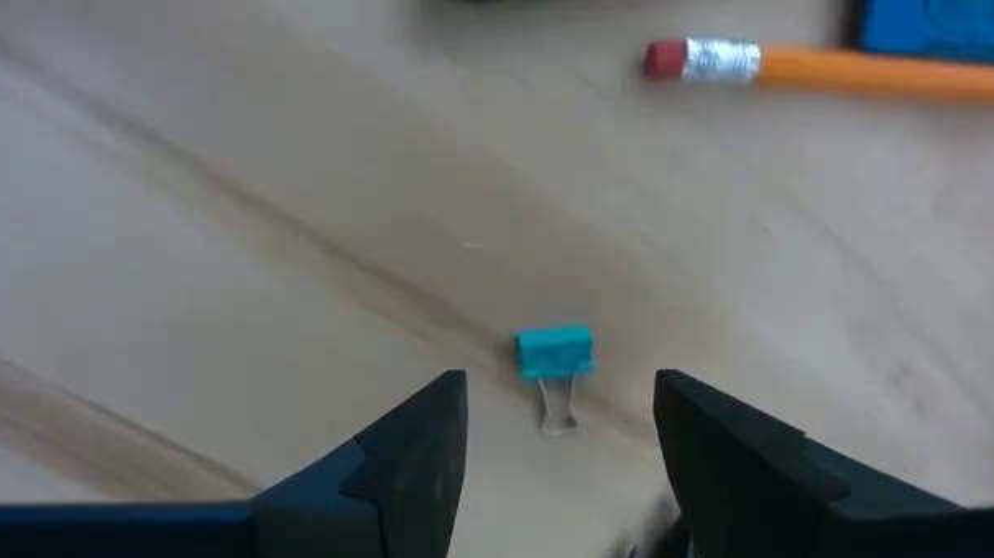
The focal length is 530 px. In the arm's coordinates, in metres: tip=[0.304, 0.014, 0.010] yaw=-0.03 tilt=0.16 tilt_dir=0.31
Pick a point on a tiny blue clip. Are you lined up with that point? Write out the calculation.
Tiny blue clip: at (554, 352)
Spot straight below the gripper: (553, 374)
Gap right in the picture ≈ 0.000 m
Gap up in the picture ≈ 0.005 m
Picture right, in the arm's axes = (cos(yaw), sin(yaw)) = (cos(-0.03), sin(-0.03)) = (1.000, -0.030)
Picture up, in the arm's axes = (-sin(yaw), cos(yaw)) = (0.030, 1.000)
Move = gap right × picture right + gap up × picture up = 0.000 × (1.000, -0.030) + 0.005 × (0.030, 1.000) = (0.000, 0.005) m
Goal = tip + move = (0.304, 0.014) + (0.000, 0.005) = (0.304, 0.019) m
Length of the move = √(0.000² + 0.005²) = 0.005 m
Lined up (within 0.02 m)? 0.005 < 0.02, so yes
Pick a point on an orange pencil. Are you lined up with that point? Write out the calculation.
Orange pencil: at (838, 73)
Spot straight below the gripper: (553, 374)
Gap right in the picture ≈ 0.055 m
Gap up in the picture ≈ 0.063 m
Picture right, in the arm's axes = (cos(yaw), sin(yaw)) = (cos(-0.03), sin(-0.03)) = (1.000, -0.030)
Picture up, in the arm's axes = (-sin(yaw), cos(yaw)) = (0.030, 1.000)
Move = gap right × picture right + gap up × picture up = 0.055 × (1.000, -0.030) + 0.063 × (0.030, 1.000) = (0.057, 0.061) m
Goal = tip + move = (0.304, 0.014) + (0.057, 0.061) = (0.361, 0.075) m
Length of the move = √(0.057² + 0.061²) = 0.083 m
Lined up (within 0.02 m)? 0.083 ≥ 0.02, so no
